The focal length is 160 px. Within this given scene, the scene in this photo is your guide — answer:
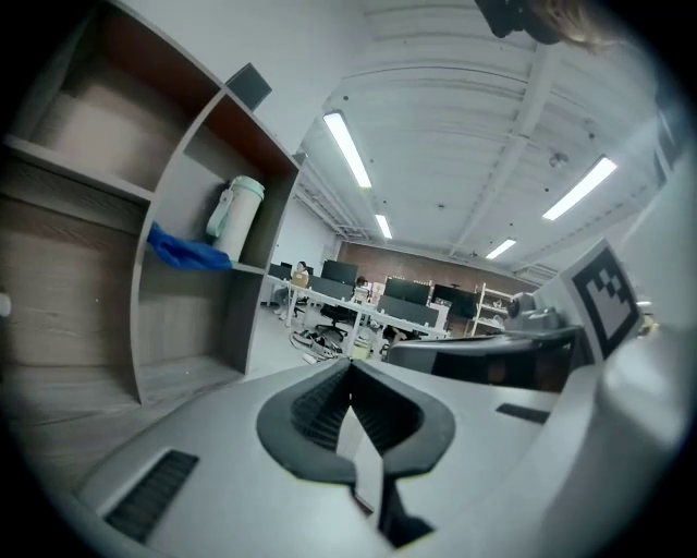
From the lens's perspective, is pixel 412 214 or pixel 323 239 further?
pixel 323 239

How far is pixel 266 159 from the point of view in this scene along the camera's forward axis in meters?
0.33

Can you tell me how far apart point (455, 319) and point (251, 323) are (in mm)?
5029

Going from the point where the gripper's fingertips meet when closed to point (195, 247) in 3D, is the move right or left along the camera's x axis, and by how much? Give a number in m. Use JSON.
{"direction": "left", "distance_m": 0.232}

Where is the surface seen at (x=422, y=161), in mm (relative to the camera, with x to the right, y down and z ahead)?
(1026, -1611, 1851)

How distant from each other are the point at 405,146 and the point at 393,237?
9.980 feet

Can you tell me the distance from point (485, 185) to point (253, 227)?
9.496 ft

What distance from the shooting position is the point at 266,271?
1.192 ft

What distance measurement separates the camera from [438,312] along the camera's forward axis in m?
1.93

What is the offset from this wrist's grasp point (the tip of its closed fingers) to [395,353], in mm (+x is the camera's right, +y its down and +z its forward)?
(31, 5, 10)

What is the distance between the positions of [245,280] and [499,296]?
17.906ft

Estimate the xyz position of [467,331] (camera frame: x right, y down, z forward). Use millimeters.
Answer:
(3331, 1440, 3832)

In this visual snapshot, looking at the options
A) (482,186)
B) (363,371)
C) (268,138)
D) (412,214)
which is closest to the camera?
(363,371)

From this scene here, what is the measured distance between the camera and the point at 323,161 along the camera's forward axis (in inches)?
92.45

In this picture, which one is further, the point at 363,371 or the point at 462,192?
the point at 462,192

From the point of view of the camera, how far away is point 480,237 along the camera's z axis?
308.6 centimetres

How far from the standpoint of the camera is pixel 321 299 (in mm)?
2536

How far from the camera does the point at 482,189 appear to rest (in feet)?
6.04

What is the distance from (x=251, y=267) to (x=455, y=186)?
9.565 feet

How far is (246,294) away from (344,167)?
277.1 cm

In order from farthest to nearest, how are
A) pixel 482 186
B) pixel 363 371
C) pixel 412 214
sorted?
pixel 412 214 → pixel 482 186 → pixel 363 371

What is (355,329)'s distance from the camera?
230.1cm

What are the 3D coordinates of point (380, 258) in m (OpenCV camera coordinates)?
(1.034, -0.639, 4.945)

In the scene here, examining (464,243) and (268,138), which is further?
(464,243)

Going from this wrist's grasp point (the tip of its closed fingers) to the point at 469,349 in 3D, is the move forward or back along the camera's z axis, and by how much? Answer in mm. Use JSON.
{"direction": "back", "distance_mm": 29}

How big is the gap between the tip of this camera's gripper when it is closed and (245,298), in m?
0.37

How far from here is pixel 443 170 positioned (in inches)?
72.82
